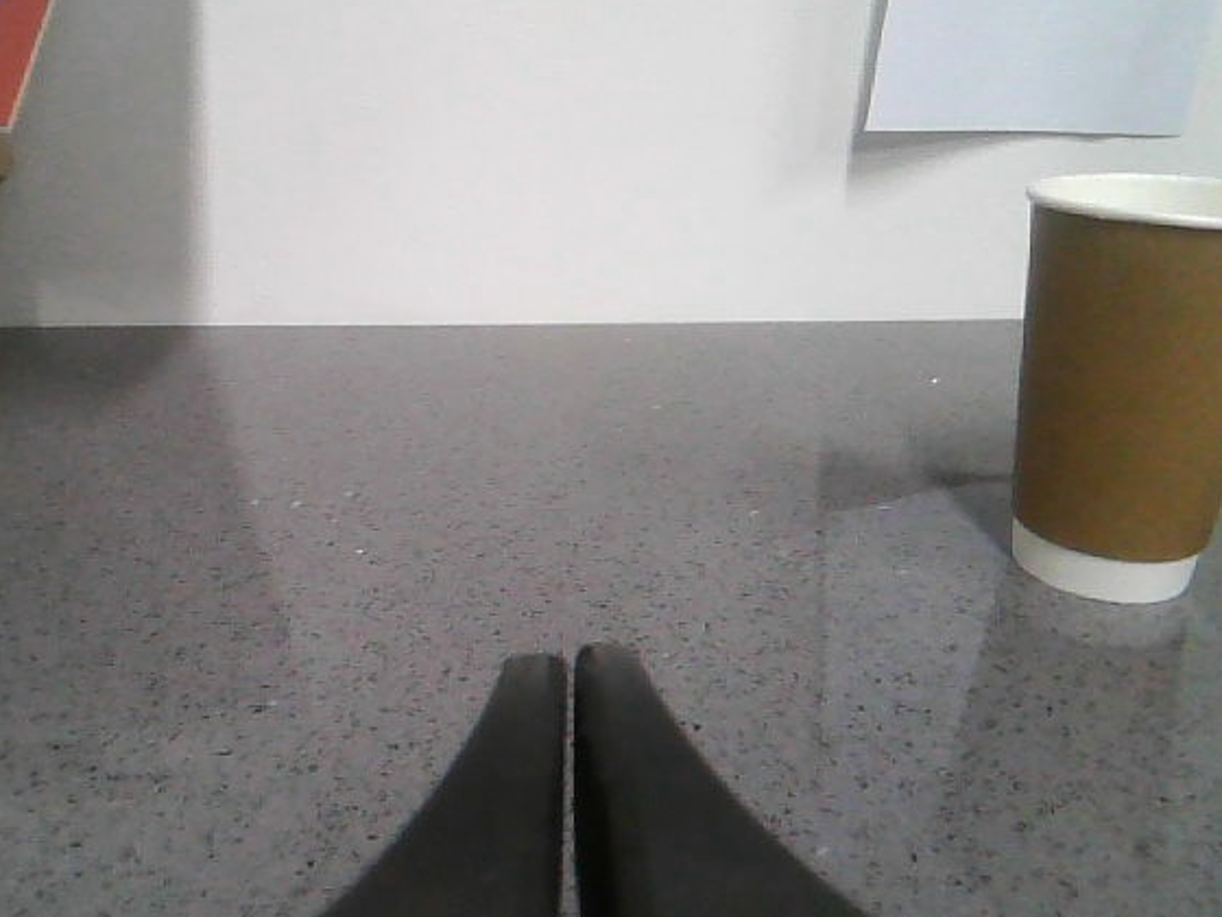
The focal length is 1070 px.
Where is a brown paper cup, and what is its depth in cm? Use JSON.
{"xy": [1157, 271], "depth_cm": 31.4}
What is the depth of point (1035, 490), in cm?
37.2
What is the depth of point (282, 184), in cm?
64.3
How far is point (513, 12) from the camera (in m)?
0.610
